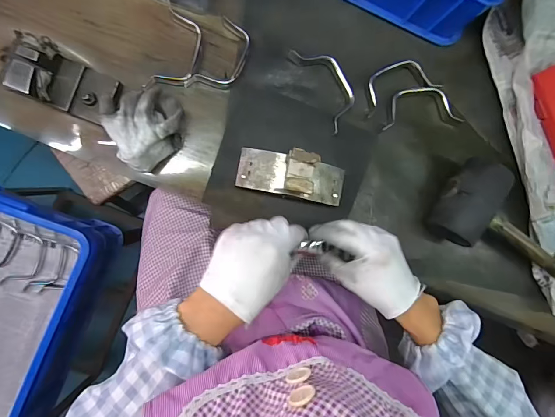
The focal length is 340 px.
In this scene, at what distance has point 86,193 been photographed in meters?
0.825

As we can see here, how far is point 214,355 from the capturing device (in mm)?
308

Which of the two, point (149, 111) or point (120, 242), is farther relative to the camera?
point (120, 242)

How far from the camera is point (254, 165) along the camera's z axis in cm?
42.0

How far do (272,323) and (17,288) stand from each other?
1.725 ft

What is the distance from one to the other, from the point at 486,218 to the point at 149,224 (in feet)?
1.693

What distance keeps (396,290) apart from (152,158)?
329 millimetres

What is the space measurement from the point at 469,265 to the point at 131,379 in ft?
1.598

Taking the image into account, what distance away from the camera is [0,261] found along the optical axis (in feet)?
2.068

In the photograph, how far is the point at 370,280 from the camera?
357 millimetres

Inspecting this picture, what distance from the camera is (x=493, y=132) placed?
0.526m

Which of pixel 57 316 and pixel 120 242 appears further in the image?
pixel 120 242

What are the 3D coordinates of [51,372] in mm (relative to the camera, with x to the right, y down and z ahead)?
(-425, 309, 633)

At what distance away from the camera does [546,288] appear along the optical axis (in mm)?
524

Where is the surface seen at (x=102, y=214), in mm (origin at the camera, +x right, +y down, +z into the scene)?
(-610, 21, 1171)

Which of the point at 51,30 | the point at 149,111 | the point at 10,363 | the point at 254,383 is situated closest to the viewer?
the point at 254,383

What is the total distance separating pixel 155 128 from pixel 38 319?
48.8cm

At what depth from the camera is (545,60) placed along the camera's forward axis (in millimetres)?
529

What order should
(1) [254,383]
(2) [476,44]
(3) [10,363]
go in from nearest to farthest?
(1) [254,383]
(2) [476,44]
(3) [10,363]

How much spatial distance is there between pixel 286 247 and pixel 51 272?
1.775 feet

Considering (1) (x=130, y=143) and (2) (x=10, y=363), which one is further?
(2) (x=10, y=363)

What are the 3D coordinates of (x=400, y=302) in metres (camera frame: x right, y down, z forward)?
(0.131, 0.099, 0.356)

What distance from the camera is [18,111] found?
1.419 ft
